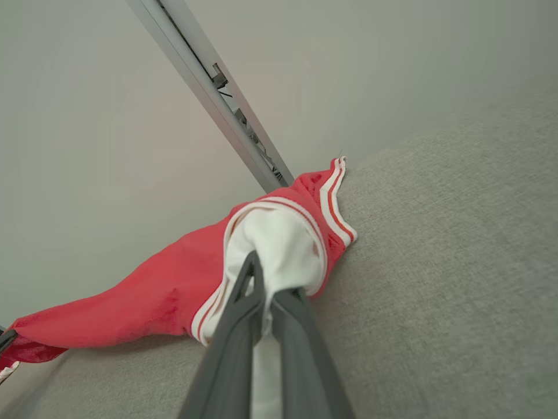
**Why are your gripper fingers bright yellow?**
They're dark grey, not yellow.

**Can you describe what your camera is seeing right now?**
My dark gripper fingers are at a piece of red clothing with white trim and a white lining, lying on a grey surface with a pale wall and a metal rail behind it.

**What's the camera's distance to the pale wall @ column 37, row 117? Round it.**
19 inches

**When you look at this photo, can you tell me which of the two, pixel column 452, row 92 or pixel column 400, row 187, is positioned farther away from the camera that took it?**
Pixel column 452, row 92

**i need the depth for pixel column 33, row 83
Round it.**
18 inches

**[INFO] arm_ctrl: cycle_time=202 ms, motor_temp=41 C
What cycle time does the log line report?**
The log line reports a cycle time of 202 ms.

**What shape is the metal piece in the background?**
It is a long, straight bar with a channel running along it.

